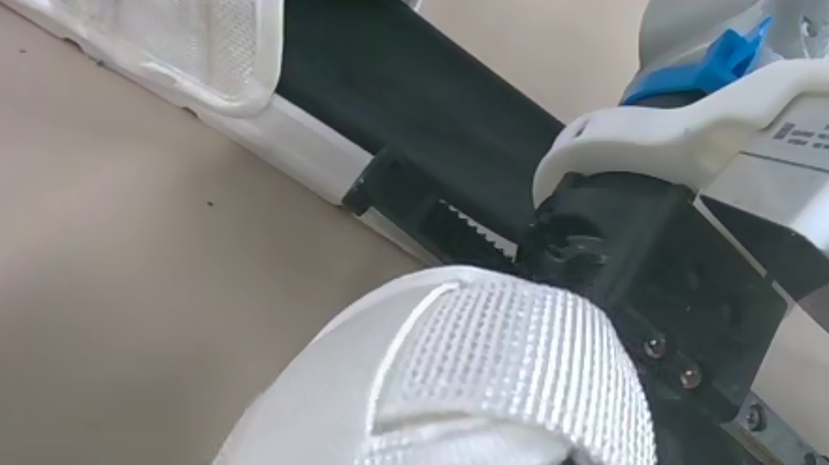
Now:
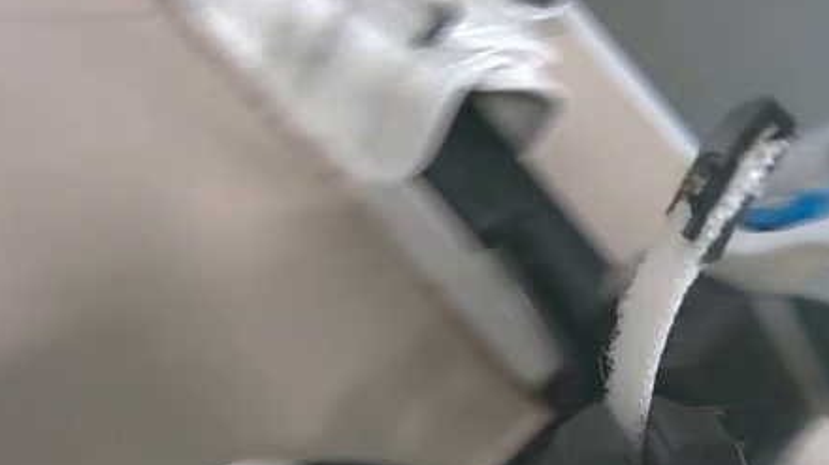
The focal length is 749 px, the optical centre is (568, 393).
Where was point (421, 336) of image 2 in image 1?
[342, 268]
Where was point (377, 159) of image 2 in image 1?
[223, 83]
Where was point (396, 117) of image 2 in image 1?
[223, 28]
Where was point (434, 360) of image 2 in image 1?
hidden
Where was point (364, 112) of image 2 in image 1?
[185, 32]
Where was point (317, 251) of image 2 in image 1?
[198, 212]
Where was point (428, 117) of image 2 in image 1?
[258, 18]
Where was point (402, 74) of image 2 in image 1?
out of view
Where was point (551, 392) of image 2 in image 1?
hidden
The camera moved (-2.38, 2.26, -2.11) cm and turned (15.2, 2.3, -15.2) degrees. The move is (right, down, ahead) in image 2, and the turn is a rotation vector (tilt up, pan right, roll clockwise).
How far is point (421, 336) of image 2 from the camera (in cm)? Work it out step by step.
Match in image 1: (342, 268)
Lens distortion: small
With the camera's turn undone = (342, 268) rotated by (-15.2, -2.3, 15.2) degrees = (328, 407)
Parallax in x = 328 − 421 = -93 px
Pixels from centre = 328 − 568 = -240 px
Depth = (focal length × move right − pixels from centre × move ahead) / parallax = (749 × (-2.38) − (-240) × (-2.11)) / (-93) = (-1782.62 − 506.4) / (-93) = -2289.02 / (-93) = 24.6 cm
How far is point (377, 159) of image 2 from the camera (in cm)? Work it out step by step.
Match in image 1: (223, 83)
Lens distortion: small
With the camera's turn undone = (223, 83) rotated by (-15.2, -2.3, 15.2) degrees = (279, 216)
Parallax in x = 279 − 377 = -98 px
Pixels from centre = 279 − 568 = -289 px
Depth = (focal length × move right − pixels from centre × move ahead) / parallax = (749 × (-2.38) − (-289) × (-2.11)) / (-98) = (-1782.62 − 609.79) / (-98) = -2392.41 / (-98) = 24.4 cm
